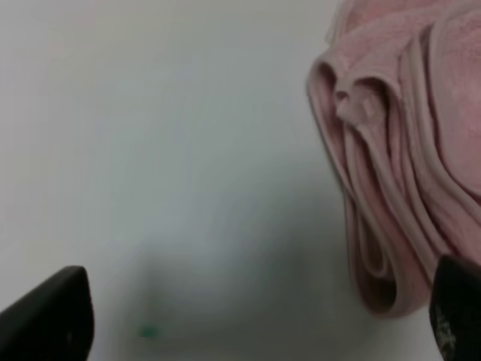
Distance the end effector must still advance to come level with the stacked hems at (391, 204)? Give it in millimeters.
80
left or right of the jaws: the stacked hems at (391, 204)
right
